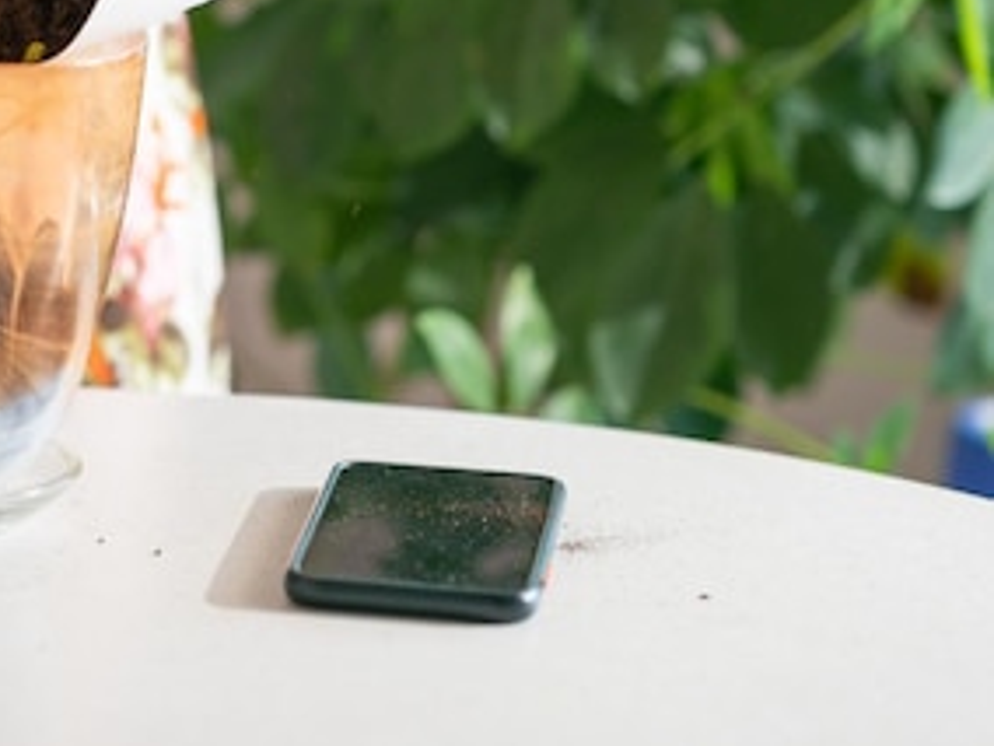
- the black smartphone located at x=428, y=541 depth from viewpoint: 1431 mm
